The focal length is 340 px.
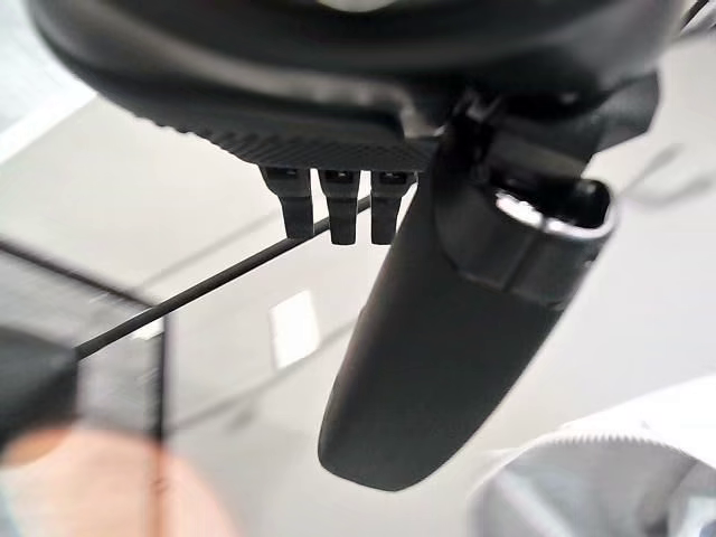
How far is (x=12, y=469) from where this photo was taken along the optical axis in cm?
43.8

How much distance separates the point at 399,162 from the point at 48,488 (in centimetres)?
68.4

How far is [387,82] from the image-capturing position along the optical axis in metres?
0.051

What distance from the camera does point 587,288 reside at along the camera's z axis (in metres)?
0.580

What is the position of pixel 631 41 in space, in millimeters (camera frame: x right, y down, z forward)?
(36, -33, 46)

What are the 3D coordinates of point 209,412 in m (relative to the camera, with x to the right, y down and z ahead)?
(-0.349, 0.278, 0.721)

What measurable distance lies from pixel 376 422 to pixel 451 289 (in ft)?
0.161

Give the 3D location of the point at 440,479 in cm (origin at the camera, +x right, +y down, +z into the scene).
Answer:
(9.8, 29.3, 50.2)

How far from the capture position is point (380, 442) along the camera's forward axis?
3.93 inches

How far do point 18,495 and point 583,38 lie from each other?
697mm

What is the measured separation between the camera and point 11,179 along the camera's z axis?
0.907m

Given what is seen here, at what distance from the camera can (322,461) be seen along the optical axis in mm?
117

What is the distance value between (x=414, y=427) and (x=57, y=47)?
0.103 meters

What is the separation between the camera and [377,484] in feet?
0.373

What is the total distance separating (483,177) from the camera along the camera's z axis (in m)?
0.059

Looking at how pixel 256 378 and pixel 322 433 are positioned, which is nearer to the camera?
pixel 322 433

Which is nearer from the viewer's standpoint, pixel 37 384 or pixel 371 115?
pixel 371 115

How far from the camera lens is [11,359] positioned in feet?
1.553

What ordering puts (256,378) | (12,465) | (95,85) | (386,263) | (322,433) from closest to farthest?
1. (95,85)
2. (386,263)
3. (322,433)
4. (12,465)
5. (256,378)

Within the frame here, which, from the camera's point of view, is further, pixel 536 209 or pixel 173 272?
pixel 173 272

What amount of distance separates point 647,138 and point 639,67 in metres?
0.862

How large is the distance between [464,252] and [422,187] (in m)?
0.015

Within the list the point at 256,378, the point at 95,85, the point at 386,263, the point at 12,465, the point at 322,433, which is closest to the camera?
the point at 95,85
